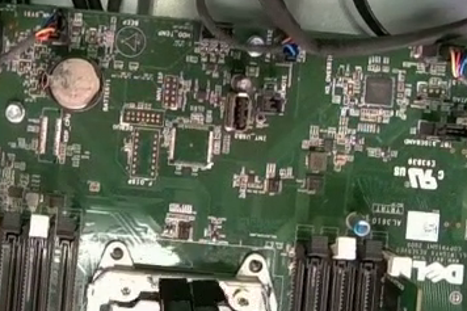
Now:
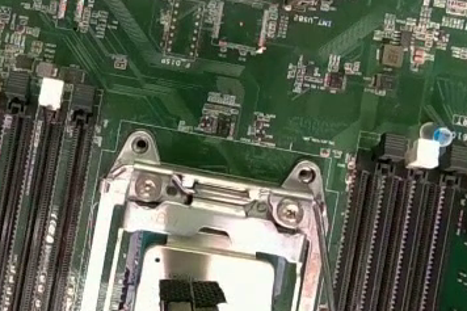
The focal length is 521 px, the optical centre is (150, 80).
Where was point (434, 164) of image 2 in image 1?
[353, 257]
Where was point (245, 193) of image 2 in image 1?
hidden
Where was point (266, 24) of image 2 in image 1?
[212, 143]
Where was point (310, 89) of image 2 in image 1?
[252, 194]
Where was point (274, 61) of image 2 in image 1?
[221, 173]
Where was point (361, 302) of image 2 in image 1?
out of view
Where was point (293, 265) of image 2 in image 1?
out of view
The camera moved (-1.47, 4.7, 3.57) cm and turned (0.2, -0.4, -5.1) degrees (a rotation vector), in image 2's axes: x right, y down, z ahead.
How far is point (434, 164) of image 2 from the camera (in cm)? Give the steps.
Same point in image 1: (353, 257)
Lens distortion: small
With the camera's turn undone = (353, 257) rotated by (-0.2, 0.4, 5.1) degrees = (341, 277)
Disparity in y = 277 − 164 = 113 px
Pixels from centre = 277 − 80 = 197 px
Depth = (focal length × move down − pixels from centre × move ahead) ÷ disparity = (521 × 4.7 − 197 × 3.57) ÷ 113 = (2448.7 − 703.29) ÷ 113 = 1745.41 ÷ 113 = 15.4 cm
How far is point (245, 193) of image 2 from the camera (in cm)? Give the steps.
Same point in image 1: hidden, so can't triangulate
Estimated depth ≈ 16.6 cm
